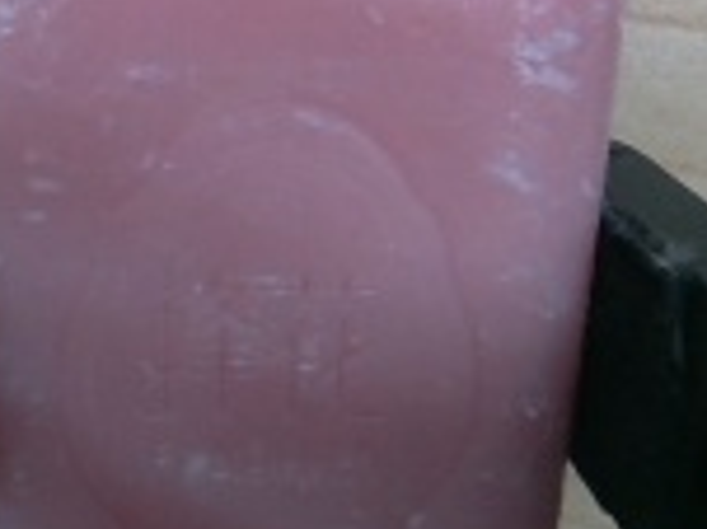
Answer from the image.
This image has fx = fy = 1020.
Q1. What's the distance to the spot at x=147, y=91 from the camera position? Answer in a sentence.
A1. Relative to the camera, the spot at x=147, y=91 sits at a depth of 6.8cm.

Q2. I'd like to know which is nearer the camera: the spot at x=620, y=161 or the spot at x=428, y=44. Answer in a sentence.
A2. In the comparison between the spot at x=620, y=161 and the spot at x=428, y=44, the closer to the camera is the spot at x=428, y=44.

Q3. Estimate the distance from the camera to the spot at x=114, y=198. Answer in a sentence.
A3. Measured from the camera, the spot at x=114, y=198 is 7.0cm away.

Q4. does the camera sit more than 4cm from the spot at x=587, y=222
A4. Yes.

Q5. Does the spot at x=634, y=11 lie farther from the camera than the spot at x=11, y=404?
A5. Yes.

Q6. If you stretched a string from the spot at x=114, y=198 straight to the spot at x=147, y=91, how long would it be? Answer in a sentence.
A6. The Euclidean distance from the spot at x=114, y=198 to the spot at x=147, y=91 measures 0.8cm.

